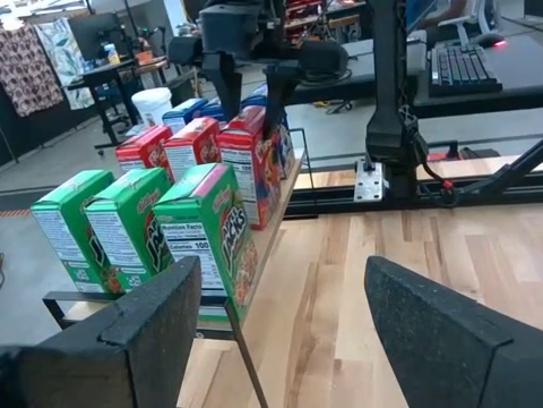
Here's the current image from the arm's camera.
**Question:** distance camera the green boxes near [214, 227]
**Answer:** 10.9 inches.

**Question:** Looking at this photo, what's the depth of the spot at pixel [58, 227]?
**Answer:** 12.8 inches.

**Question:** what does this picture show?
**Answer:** it shows a black robot arm reaching over a rack of green, red and blue snack boxes on a wooden table, seen from between two dark gripper fingers.

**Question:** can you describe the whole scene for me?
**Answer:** a small rack on a light wood table holds rows of snack boxes, with green ones in front, red ones behind them and blue ones at the back. a black robot arm is reaching over the red boxes, and two dark gripper fingers show at the bottom of the view. behind the table there's a workspace with desks, a keyboard and patterned fabric hanging up.

